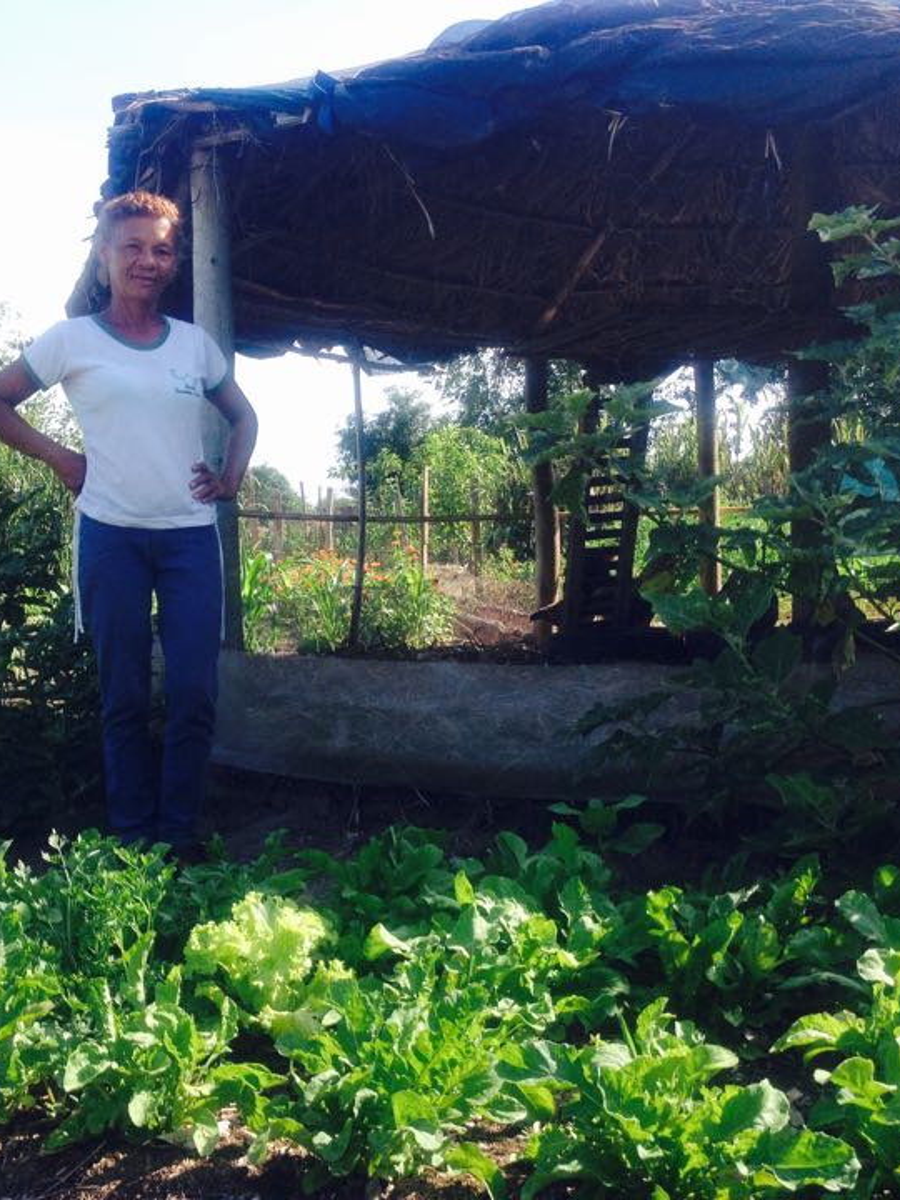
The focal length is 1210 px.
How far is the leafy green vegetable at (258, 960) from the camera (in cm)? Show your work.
Endpoints: (194, 926), (297, 991)
Real span ~ 23.3 cm
Span in pixels = sqrt((297 - 194)**2 + (991 - 926)**2) = 122 px
Depth = focal length * real span / span in pixels = 1210 * 23.3 / 122 = 231.1 cm
